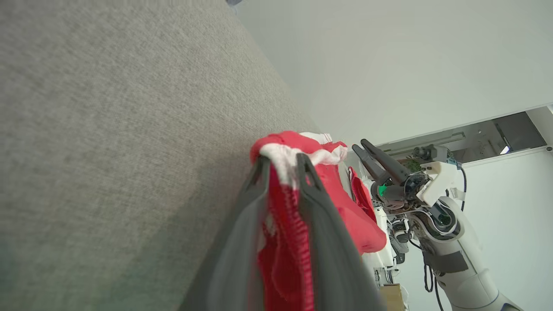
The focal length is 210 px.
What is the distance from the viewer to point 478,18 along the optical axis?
497 millimetres

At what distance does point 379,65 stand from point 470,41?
240mm

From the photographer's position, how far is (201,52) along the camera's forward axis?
0.443ft

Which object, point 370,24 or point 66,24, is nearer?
point 66,24

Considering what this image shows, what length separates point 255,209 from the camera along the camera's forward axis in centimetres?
7.3

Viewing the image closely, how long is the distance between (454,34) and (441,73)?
5.38 inches

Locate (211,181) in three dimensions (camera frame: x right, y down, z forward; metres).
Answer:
(-0.036, 0.019, 0.117)

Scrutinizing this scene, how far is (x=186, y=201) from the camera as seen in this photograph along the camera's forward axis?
0.101 metres

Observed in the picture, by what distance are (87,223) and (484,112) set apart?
3.634ft

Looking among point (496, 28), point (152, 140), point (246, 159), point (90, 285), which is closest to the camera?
point (90, 285)

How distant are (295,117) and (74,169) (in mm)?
208

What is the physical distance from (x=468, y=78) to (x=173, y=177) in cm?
91.0

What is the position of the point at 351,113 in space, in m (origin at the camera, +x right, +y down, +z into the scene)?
(0.301, -0.137, 0.833)

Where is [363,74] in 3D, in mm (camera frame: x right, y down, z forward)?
(281, -236, 666)

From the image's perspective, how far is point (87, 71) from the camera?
0.077m

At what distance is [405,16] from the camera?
1.669ft

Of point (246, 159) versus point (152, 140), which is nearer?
point (152, 140)

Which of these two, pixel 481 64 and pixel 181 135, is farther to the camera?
pixel 481 64

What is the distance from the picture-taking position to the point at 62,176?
6.5 centimetres

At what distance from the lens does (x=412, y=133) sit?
3.038ft

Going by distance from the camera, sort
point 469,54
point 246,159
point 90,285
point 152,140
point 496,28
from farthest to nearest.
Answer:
point 469,54
point 496,28
point 246,159
point 152,140
point 90,285

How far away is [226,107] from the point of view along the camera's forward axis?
0.143 m

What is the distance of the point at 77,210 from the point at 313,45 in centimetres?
63.4
